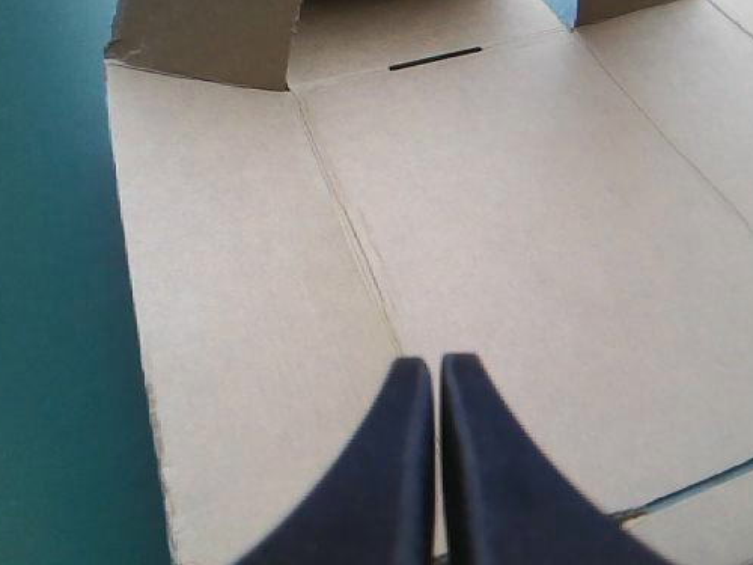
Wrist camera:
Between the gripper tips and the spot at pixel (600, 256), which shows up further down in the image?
The gripper tips.
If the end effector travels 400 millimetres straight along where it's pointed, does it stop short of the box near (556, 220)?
No
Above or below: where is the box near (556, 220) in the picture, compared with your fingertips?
Above.
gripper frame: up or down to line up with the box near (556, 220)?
Down.
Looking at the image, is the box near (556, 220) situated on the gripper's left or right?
Right.
